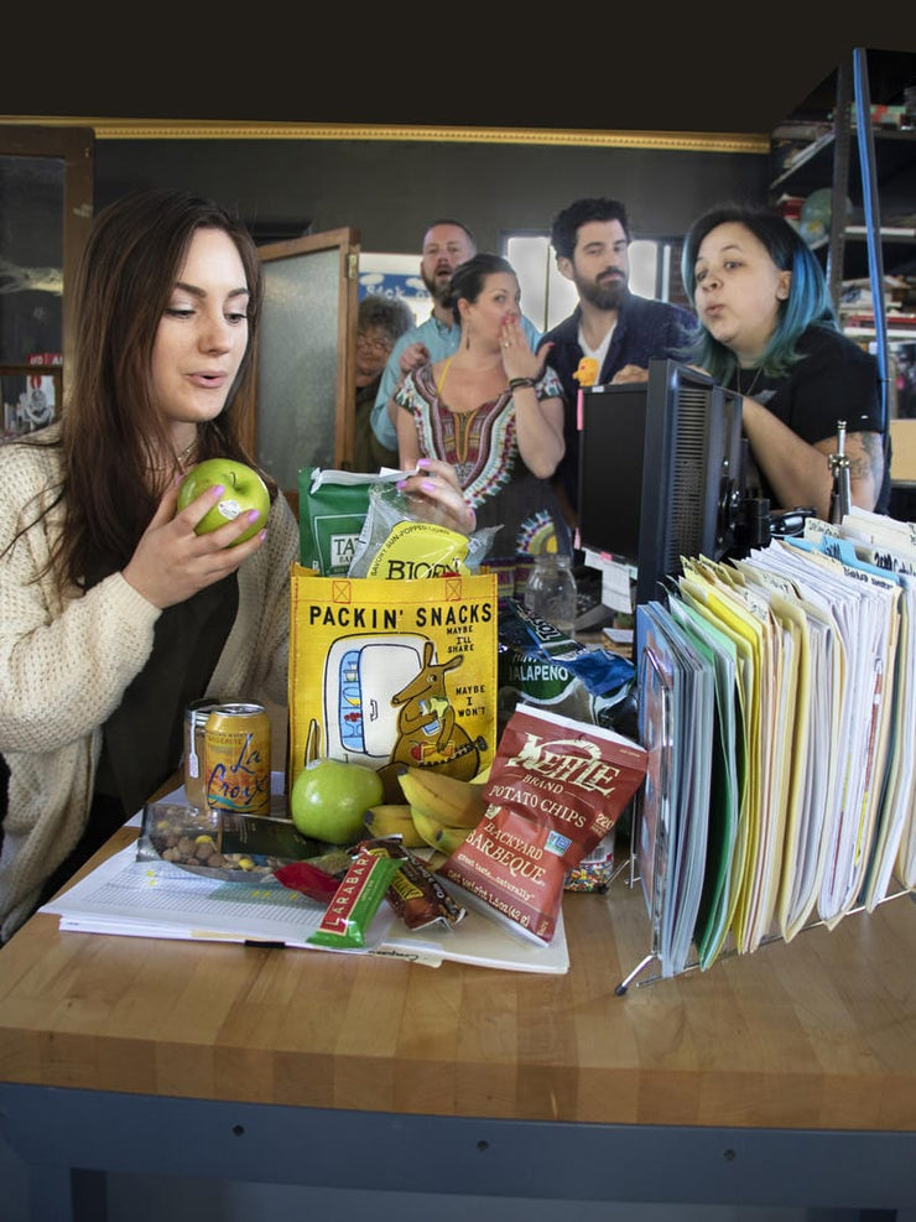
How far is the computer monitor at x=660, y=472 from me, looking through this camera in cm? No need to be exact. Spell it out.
one hundred seventy-nine centimetres
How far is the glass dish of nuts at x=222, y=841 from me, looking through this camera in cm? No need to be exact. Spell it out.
one hundred fifty-four centimetres
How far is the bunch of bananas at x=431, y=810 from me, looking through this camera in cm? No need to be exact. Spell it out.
one hundred fifty-six centimetres
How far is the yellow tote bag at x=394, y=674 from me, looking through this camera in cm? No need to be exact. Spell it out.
one hundred sixty-four centimetres
